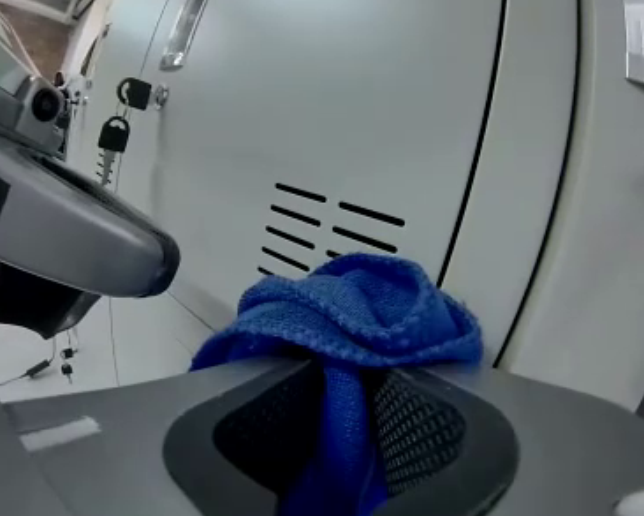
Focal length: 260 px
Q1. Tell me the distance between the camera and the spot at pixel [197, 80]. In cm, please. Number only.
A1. 14.9

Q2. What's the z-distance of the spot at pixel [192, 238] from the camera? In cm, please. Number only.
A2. 16.3

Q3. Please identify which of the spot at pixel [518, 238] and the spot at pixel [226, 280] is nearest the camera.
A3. spot at pixel [518, 238]

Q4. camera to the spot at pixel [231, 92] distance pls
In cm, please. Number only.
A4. 13.4

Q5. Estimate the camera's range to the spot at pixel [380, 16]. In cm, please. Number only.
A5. 8.6

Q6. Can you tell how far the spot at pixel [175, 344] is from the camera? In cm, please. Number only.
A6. 19.1

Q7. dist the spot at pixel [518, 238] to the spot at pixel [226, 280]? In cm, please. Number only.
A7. 14.3

